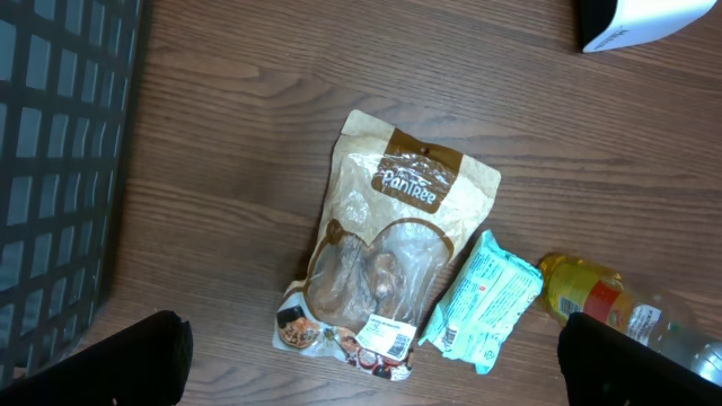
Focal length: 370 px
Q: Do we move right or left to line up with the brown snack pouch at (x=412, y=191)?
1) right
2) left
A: 1)
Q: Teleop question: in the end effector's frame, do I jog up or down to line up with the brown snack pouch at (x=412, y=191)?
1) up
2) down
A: 2)
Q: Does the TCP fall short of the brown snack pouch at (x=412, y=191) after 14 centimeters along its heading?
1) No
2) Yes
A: 2)
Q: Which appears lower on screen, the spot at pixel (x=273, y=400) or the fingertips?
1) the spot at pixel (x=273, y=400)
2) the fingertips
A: 1)
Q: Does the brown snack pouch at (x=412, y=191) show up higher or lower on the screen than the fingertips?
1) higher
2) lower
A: 1)
